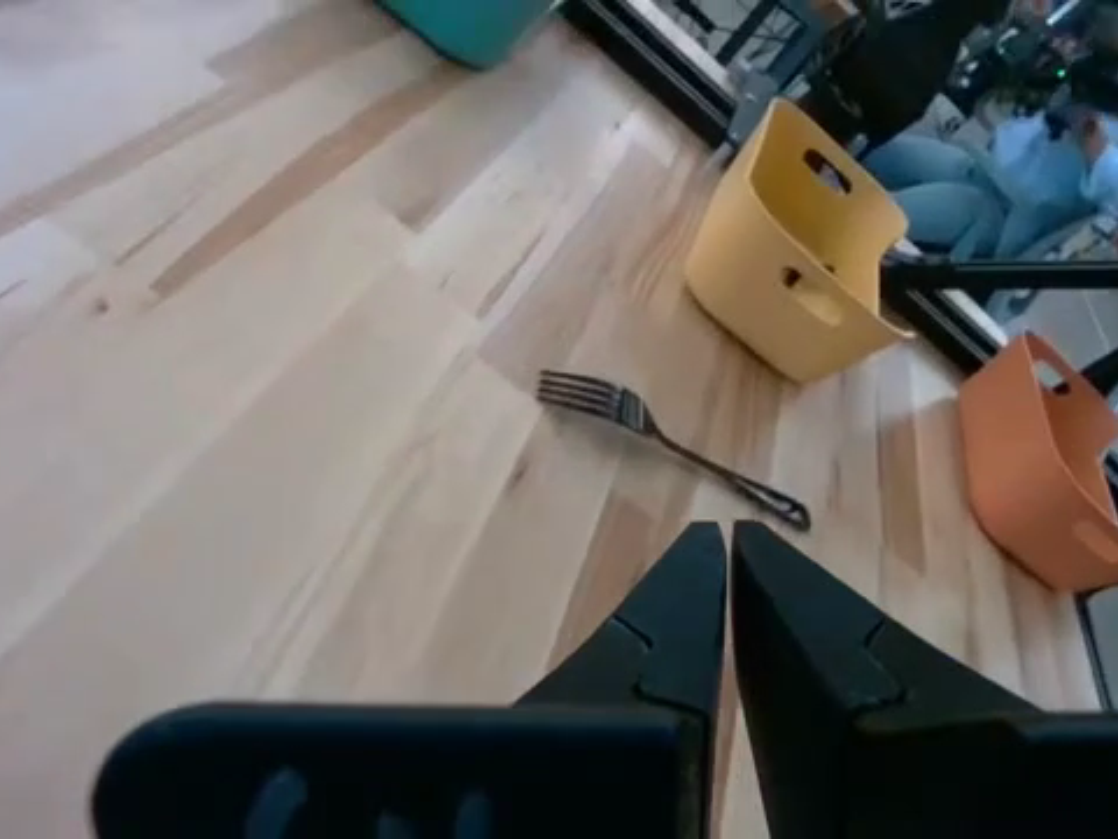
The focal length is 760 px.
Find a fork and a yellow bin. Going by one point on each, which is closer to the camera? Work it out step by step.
Fork: at (585, 395), depth ≈ 35.6 cm
Yellow bin: at (793, 280), depth ≈ 44.3 cm
Depths: 35.6 < 44.3
Closer to the camera: fork
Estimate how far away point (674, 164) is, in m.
0.571
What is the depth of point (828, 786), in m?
0.065
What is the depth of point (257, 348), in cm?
27.0
